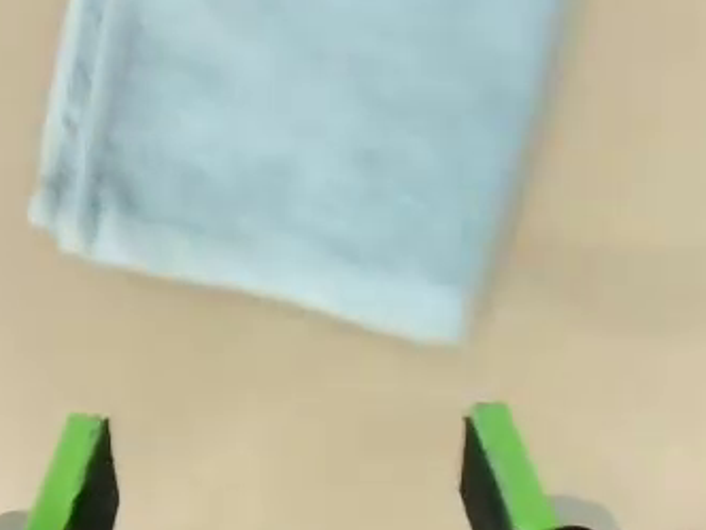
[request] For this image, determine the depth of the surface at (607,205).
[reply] ~28.4cm.
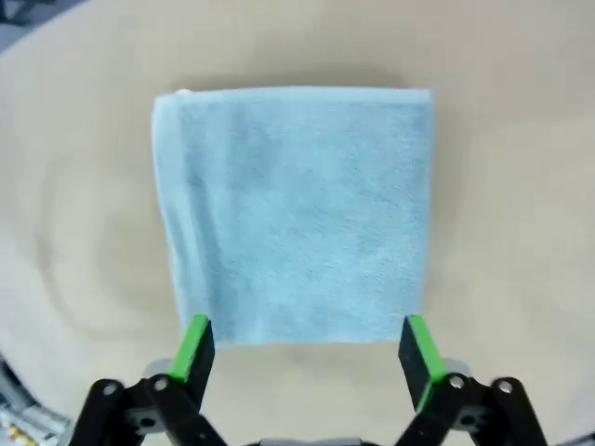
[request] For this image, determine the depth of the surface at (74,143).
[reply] ~22.9cm.
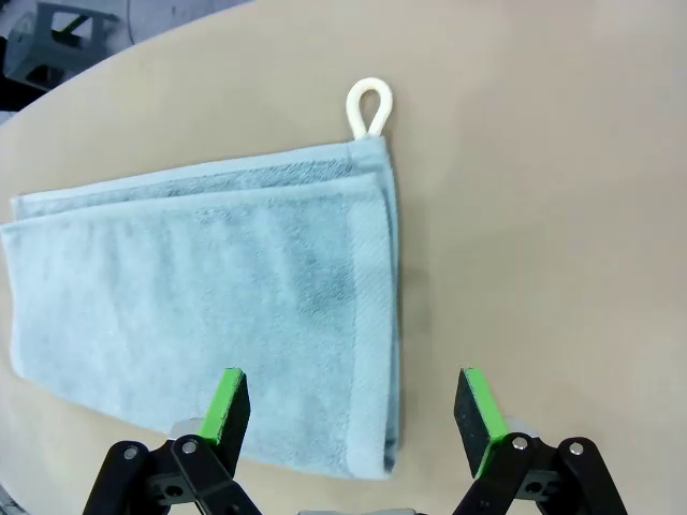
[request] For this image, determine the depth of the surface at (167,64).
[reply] ~20.1cm.
